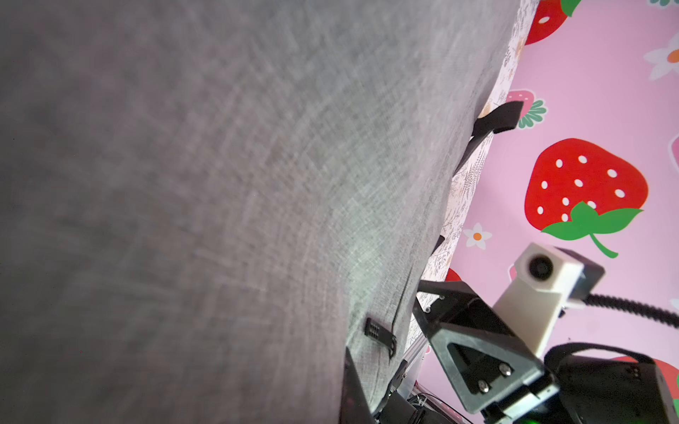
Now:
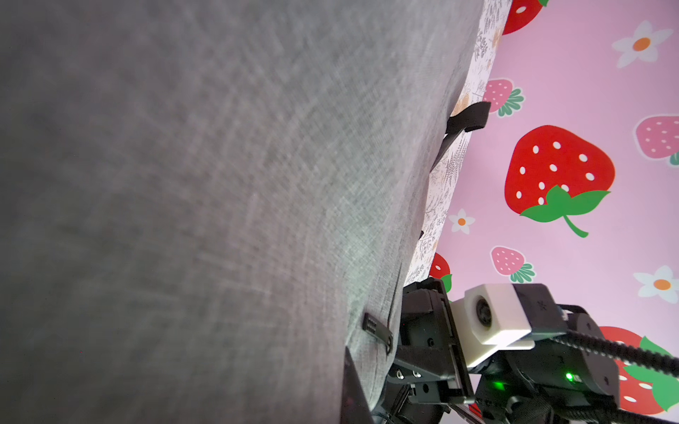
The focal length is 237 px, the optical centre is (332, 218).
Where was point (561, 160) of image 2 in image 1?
[588, 175]
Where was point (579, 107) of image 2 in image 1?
[607, 121]
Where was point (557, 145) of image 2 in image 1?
[583, 160]
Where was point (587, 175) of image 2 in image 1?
[616, 191]
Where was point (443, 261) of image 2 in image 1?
[456, 277]
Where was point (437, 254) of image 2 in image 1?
[451, 270]
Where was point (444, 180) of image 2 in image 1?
[462, 192]
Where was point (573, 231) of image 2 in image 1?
[601, 251]
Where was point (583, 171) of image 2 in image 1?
[612, 187]
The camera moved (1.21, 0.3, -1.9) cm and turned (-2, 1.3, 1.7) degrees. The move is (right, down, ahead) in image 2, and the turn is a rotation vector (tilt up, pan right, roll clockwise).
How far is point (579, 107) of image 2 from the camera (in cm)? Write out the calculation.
Same point in image 1: (607, 121)
Lens distortion: small
Corrected for the turn = (607, 121) rotated by (2, -1.3, -1.7) degrees = (596, 106)
Shift in x = 596 - 579 = 17 px
Pixels from centre = 596 - 332 = 264 px
Depth = (focal length * move right - pixels from centre * move ahead) / shift = (237 * 1.21 - 264 * (-1.9)) / 17 = (286.77 - (-501.6)) / 17 = 788.37 / 17 = 46.4 cm
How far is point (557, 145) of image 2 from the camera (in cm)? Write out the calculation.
Same point in image 1: (583, 160)
Lens distortion: small
Corrected for the turn = (583, 160) rotated by (2, -1.3, -1.7) degrees = (572, 145)
Shift in x = 572 - 557 = 15 px
Pixels from centre = 572 - 332 = 240 px
Depth = (focal length * move right - pixels from centre * move ahead) / shift = (237 * 1.21 - 240 * (-1.9)) / 15 = (286.77 - (-456)) / 15 = 742.77 / 15 = 49.5 cm
